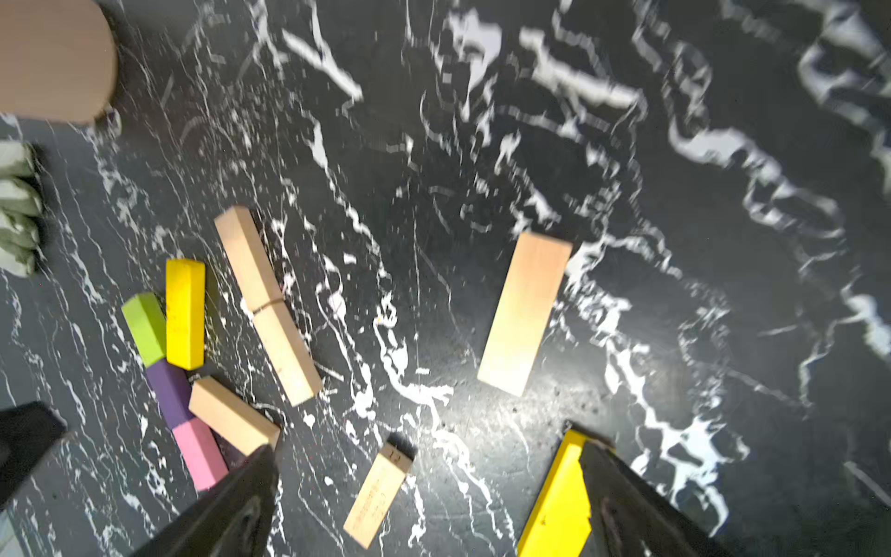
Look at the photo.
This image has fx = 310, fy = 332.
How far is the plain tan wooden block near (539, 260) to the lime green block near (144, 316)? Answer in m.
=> 0.360
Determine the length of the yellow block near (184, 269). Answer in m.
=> 0.096
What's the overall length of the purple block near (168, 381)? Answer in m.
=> 0.060
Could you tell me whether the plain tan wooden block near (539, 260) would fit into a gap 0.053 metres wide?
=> Yes.
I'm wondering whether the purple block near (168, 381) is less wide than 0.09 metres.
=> Yes.
